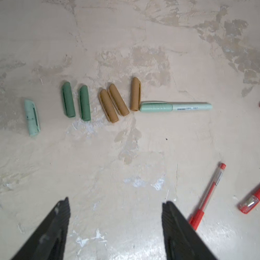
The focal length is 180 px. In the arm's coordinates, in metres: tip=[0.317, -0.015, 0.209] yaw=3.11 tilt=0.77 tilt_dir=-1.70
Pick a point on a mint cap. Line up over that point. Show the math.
Mint cap: at (32, 118)
Where the gripper would land: (102, 184)
Offset right in the image ≈ -0.113 m
Offset up in the image ≈ 0.095 m
Image right, in the arm's axes = (cos(yaw), sin(yaw)) = (cos(3.11), sin(3.11)) = (-1.000, 0.032)
Image up, in the arm's axes = (-sin(yaw), cos(yaw)) = (-0.032, -1.000)
Move = offset right × image right + offset up × image up = -0.113 × (-1.000, 0.032) + 0.095 × (-0.032, -1.000) = (0.110, -0.099) m
New position = tip + move = (0.317, -0.015) + (0.110, -0.099) = (0.427, -0.114) m
Length of the move = √(0.110² + (-0.099)²) = 0.148 m
Lined up before moving (within 0.02 m)? 0.148 ≥ 0.02, so no
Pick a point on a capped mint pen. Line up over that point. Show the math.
Capped mint pen: at (175, 107)
Where the gripper would land: (102, 184)
Offset right in the image ≈ 0.129 m
Offset up in the image ≈ 0.118 m
Image right, in the arm's axes = (cos(yaw), sin(yaw)) = (cos(3.11), sin(3.11)) = (-1.000, 0.032)
Image up, in the arm's axes = (-sin(yaw), cos(yaw)) = (-0.032, -1.000)
Move = offset right × image right + offset up × image up = 0.129 × (-1.000, 0.032) + 0.118 × (-0.032, -1.000) = (-0.133, -0.114) m
New position = tip + move = (0.317, -0.015) + (-0.133, -0.114) = (0.184, -0.129) m
Length of the move = √((-0.133)² + (-0.114)²) = 0.175 m
Lined up before moving (within 0.02 m)? 0.175 ≥ 0.02, so no
